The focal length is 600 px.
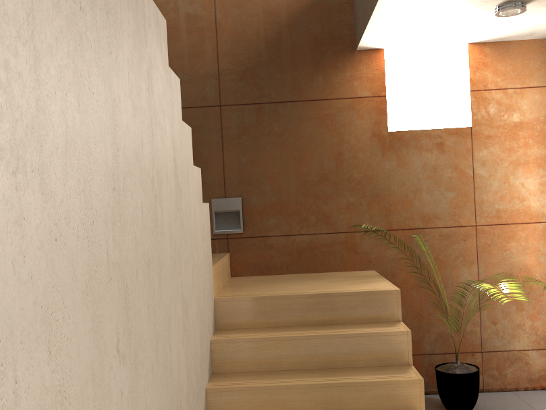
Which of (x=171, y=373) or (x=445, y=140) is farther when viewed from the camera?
(x=445, y=140)

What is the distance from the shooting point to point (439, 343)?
435cm

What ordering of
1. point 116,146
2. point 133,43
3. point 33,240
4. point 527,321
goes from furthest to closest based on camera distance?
1. point 527,321
2. point 133,43
3. point 116,146
4. point 33,240

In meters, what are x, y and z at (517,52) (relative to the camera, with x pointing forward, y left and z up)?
(4.34, -1.75, 1.09)

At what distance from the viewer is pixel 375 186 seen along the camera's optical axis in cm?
436

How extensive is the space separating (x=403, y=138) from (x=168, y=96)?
2423 millimetres

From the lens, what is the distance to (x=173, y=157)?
237 cm

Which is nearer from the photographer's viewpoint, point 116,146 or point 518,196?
point 116,146

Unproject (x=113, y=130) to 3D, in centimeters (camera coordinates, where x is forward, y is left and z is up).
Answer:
(155, 42, 19)

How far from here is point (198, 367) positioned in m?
2.69

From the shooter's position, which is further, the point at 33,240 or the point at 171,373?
the point at 171,373

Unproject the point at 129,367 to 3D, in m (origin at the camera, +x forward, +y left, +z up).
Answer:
(1.58, 0.38, -0.43)

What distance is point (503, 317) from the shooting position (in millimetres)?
4333

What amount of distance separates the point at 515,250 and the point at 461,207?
19.6 inches

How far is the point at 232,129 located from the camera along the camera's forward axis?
439 centimetres

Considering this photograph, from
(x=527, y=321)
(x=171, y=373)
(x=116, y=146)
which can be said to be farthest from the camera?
(x=527, y=321)

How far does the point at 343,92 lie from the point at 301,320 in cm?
180

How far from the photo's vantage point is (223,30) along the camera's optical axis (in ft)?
14.4

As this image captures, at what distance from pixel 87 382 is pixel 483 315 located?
12.0 ft

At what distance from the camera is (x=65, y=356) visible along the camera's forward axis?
114 cm

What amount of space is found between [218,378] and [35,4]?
2.31 m

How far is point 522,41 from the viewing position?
4337 mm

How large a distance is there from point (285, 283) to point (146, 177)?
2.12 metres
